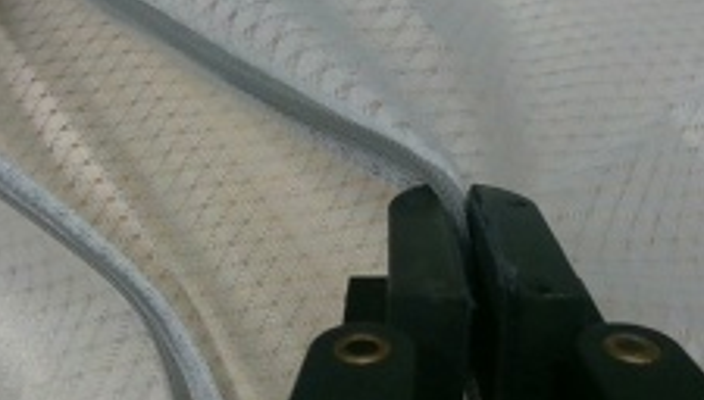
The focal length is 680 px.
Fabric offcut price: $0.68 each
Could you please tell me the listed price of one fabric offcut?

$0.68 each

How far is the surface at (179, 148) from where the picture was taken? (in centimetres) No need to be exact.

19 cm

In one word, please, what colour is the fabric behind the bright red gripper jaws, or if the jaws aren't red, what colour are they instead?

Black

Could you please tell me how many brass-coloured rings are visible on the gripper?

There are two brass-coloured rings.

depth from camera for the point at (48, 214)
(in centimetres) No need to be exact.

19 cm

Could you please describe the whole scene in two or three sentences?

Pale, mesh-like fabric with a fine crisscross pattern fills the view, looking whitish in some parts and beige in others. Raised grey strips curve across it, and a gripper reaches in from the bottom with its jaws at the end of one strip.

